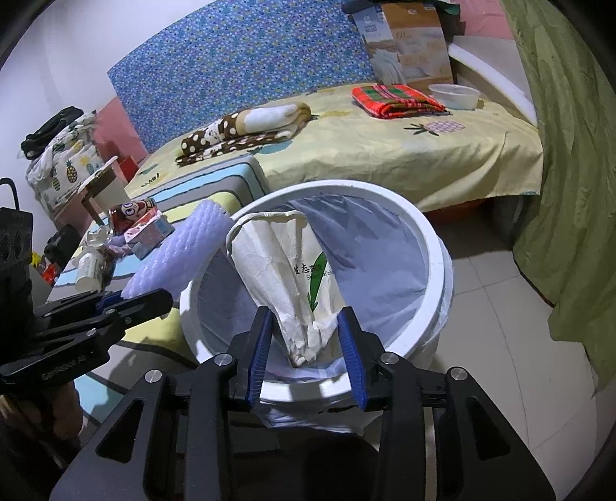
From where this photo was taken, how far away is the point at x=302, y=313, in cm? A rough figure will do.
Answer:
It's roughly 11 cm from the lens.
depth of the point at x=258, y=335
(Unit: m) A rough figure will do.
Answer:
It's roughly 0.09 m from the lens.
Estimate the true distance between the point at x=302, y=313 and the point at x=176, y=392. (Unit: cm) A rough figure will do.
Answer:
Approximately 7 cm.
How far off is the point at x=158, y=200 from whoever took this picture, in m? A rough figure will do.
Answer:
It's roughly 0.43 m from the lens.
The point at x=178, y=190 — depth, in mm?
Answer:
426 mm or so.
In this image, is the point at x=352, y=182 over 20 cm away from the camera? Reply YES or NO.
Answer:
YES.
